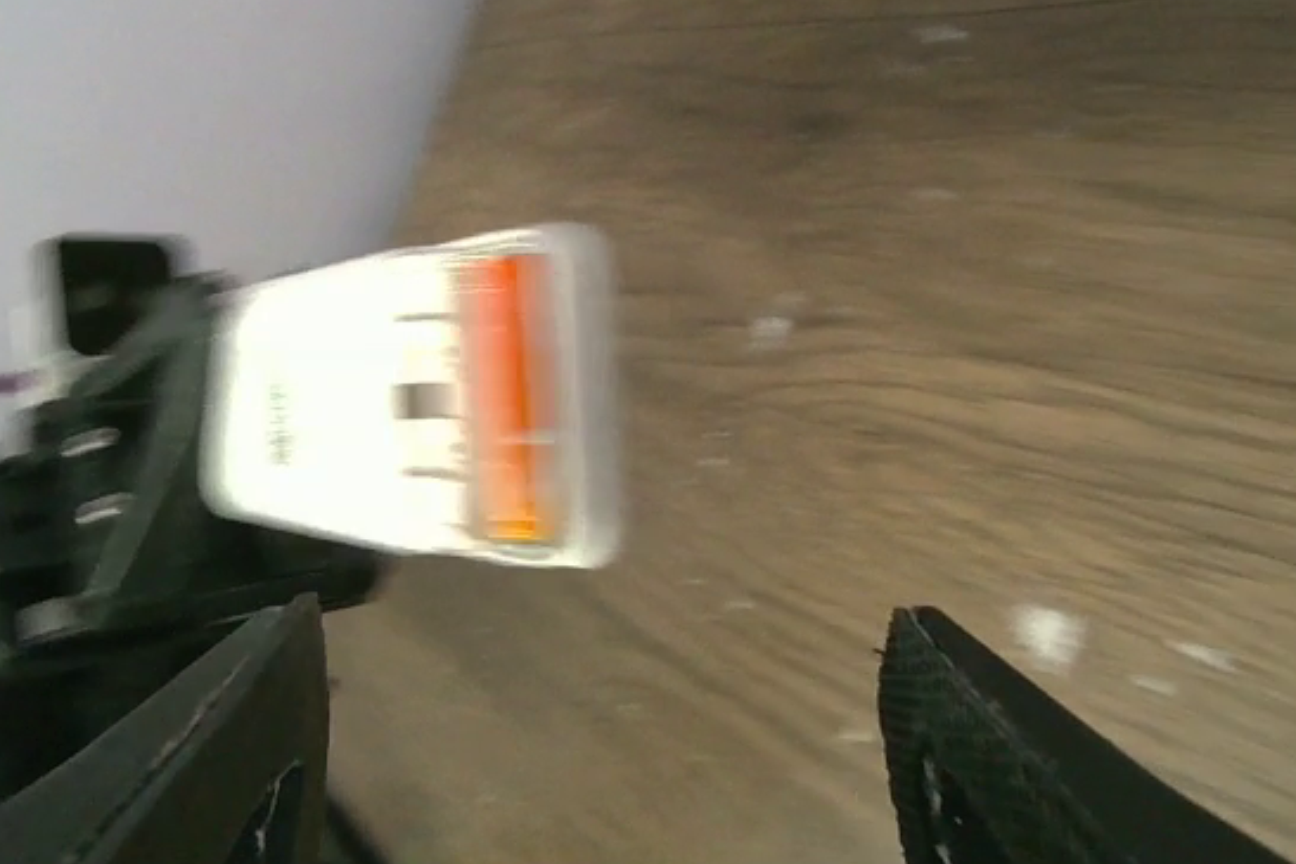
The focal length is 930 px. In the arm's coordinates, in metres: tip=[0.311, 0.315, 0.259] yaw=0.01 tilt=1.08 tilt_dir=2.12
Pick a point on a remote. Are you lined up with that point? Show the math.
Remote: at (408, 398)
Going straight down, the gripper lands at: (1244, 716)
Error right in the picture ≈ -0.060 m
Error up in the picture ≈ 0.046 m
Picture right, in the arm's axes = (cos(yaw), sin(yaw)) = (cos(0.01), sin(0.01)) = (1.000, 0.010)
Picture up, in the arm's axes = (-sin(yaw), cos(yaw)) = (-0.010, 1.000)
Move = error right × picture right + error up × picture up = -0.060 × (1.000, 0.010) + 0.046 × (-0.010, 1.000) = (-0.060, 0.045) m
New position = tip + move = (0.311, 0.315) + (-0.060, 0.045) = (0.251, 0.360) m
Length of the move = √((-0.060)² + 0.045²) = 0.075 m
Lined up (within 0.02 m)? 0.075 ≥ 0.02, so no
